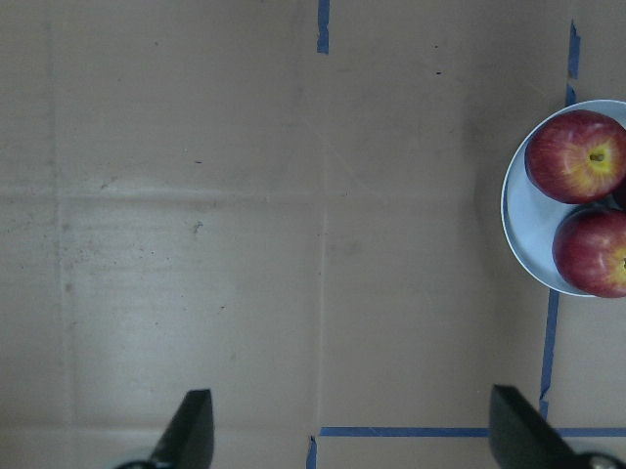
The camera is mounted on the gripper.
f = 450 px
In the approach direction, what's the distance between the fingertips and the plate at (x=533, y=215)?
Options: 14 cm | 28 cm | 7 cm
28 cm
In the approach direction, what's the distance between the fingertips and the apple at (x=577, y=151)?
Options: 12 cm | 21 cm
21 cm
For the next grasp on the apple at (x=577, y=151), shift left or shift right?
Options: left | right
right
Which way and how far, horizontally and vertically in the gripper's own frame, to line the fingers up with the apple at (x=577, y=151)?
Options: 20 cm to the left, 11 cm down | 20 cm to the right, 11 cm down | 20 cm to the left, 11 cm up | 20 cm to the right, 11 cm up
20 cm to the right, 11 cm up
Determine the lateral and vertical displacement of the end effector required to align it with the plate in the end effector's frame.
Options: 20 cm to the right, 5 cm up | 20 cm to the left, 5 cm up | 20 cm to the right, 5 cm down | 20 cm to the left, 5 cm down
20 cm to the right, 5 cm up
